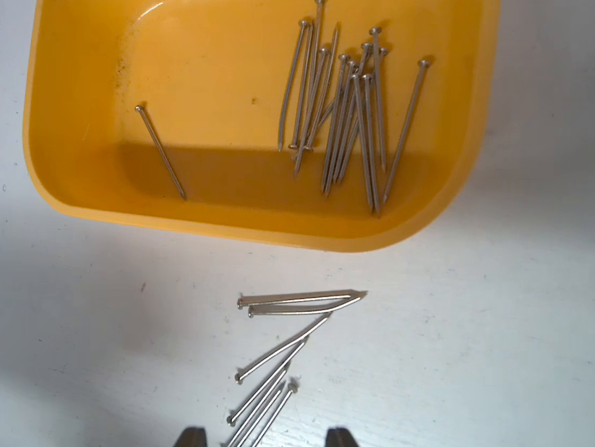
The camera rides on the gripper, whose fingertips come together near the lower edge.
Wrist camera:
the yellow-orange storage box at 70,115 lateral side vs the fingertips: left
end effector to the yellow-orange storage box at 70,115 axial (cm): 18
